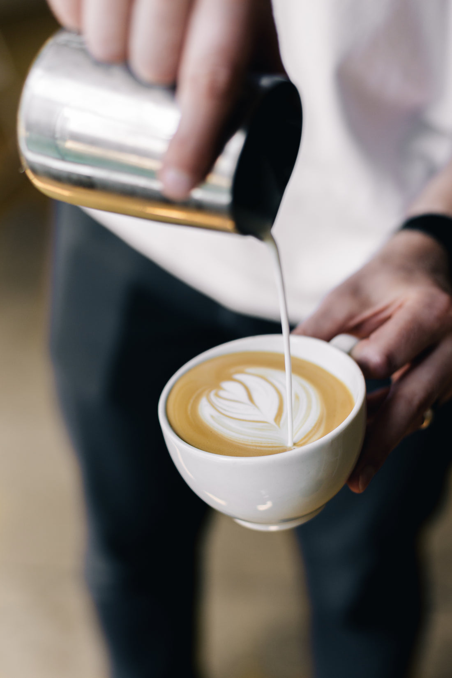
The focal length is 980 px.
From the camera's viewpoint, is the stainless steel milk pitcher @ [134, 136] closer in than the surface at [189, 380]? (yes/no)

Yes.

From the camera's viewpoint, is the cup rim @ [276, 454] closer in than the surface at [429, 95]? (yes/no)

Yes.

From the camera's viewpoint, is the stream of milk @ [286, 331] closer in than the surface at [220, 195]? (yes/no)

No.

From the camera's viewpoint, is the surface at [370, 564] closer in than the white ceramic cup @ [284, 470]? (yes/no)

No.

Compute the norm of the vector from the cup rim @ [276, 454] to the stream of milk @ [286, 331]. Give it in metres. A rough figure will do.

Just about 0.07 m.

